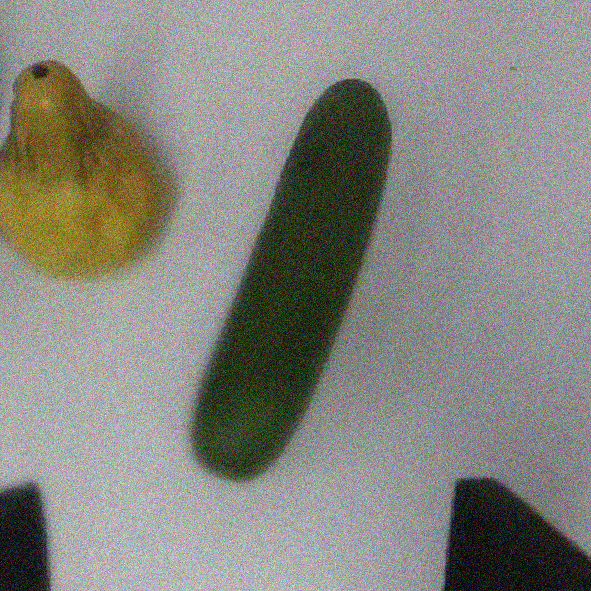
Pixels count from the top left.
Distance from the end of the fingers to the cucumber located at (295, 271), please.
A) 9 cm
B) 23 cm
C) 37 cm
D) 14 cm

B)

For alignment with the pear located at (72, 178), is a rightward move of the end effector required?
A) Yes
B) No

B)

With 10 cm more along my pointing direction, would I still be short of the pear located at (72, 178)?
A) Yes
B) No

A)

